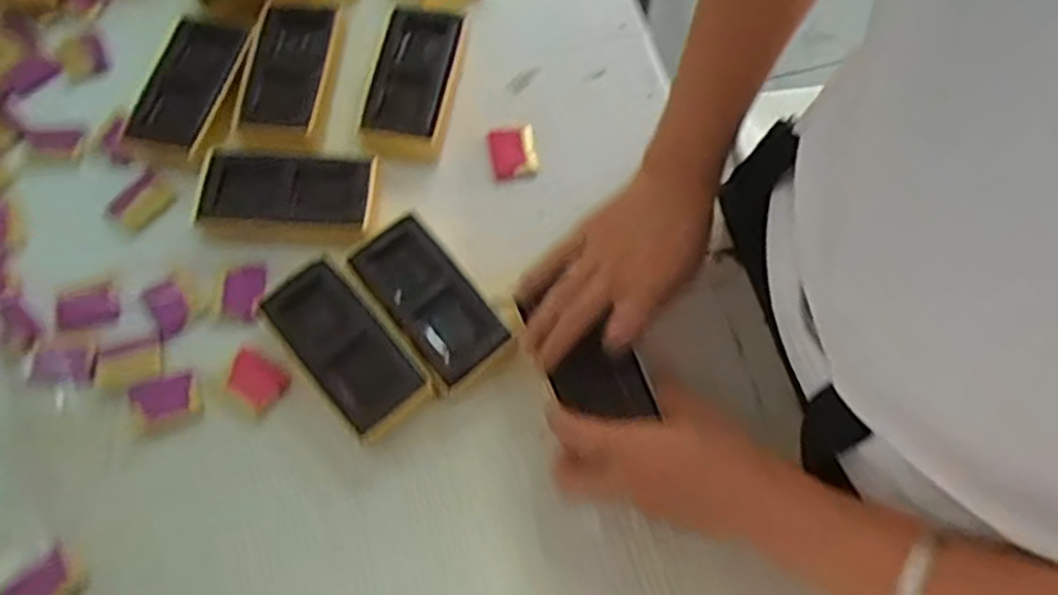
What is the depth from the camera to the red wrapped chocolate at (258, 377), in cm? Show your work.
Opposite edges: (233, 357), (283, 397)
True size parallel to the image plane ≈ 4.0 cm
Apparent size = √((283 − 233)² + (397 − 357)²) = 64 px
Focal length ≈ 780 px
Depth = focal length × true size / apparent size = 780 × 4.0 / 64 = 48.8 cm
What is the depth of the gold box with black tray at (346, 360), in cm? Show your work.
Opposite edges: (289, 276), (402, 417)
True size parallel to the image plane ≈ 11.4 cm
Apparent size = √((402 − 289)² + (417 − 276)²) = 181 px
Depth = focal length × true size / apparent size = 780 × 11.4 / 181 = 49.1 cm
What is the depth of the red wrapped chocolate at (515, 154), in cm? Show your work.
Opposite edges: (506, 127), (516, 180)
True size parallel to the image plane ≈ 3.9 cm
Apparent size = √((516 − 506)² + (180 − 127)²) = 54 px
Depth = focal length × true size / apparent size = 780 × 3.9 / 54 = 56.3 cm
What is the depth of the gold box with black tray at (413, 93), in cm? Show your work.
Opposite edges: (430, 9), (393, 158)
True size parallel to the image plane ≈ 11.2 cm
Apparent size = √((430 − 393)² + (158 − 9)²) = 154 px
Depth = focal length × true size / apparent size = 780 × 11.2 / 154 = 56.7 cm
